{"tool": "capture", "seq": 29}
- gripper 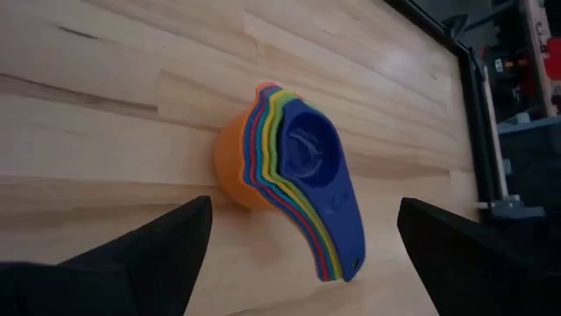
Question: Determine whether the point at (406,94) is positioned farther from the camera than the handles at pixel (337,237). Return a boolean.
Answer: True

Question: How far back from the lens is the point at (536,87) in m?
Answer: 2.149 m

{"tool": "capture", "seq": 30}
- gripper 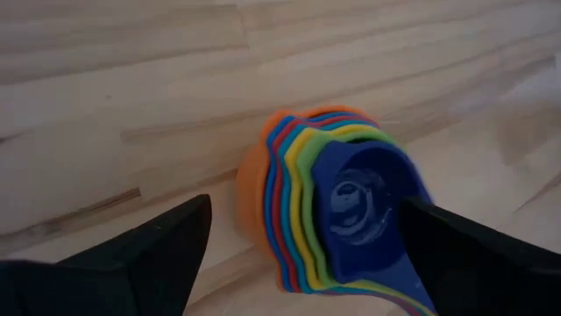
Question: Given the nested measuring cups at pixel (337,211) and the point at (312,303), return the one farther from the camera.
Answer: The point at (312,303)

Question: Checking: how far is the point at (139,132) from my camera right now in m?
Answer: 0.142 m

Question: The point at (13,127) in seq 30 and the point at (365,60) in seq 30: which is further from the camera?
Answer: The point at (365,60) in seq 30

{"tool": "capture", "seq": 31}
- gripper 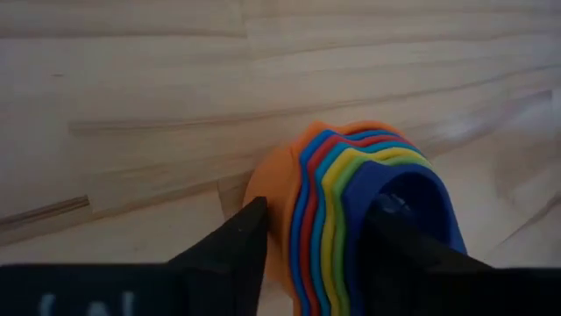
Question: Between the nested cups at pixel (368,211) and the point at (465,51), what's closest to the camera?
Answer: The nested cups at pixel (368,211)

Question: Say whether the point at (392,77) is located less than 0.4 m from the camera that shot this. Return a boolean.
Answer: True

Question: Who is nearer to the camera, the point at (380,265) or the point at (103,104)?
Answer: The point at (380,265)

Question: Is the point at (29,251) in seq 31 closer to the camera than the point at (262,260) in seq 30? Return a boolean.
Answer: True

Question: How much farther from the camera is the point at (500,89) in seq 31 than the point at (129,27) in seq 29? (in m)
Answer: 0.062 m

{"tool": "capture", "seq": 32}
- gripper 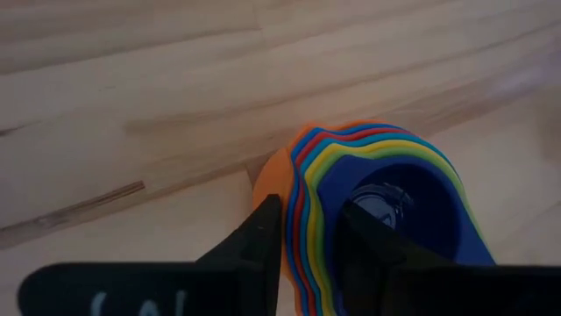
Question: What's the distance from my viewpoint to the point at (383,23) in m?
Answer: 0.186 m

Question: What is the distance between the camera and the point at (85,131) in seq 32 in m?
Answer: 0.128 m

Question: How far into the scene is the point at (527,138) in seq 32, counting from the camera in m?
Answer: 0.252 m

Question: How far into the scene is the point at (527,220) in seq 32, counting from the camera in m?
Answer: 0.260 m

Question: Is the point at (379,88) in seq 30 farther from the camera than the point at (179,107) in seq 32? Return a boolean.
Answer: True

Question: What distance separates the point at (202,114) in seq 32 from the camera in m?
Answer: 0.147 m

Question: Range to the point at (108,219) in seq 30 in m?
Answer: 0.135 m

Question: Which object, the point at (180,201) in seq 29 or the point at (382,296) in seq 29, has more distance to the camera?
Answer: The point at (382,296) in seq 29

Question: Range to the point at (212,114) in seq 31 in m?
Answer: 0.129 m

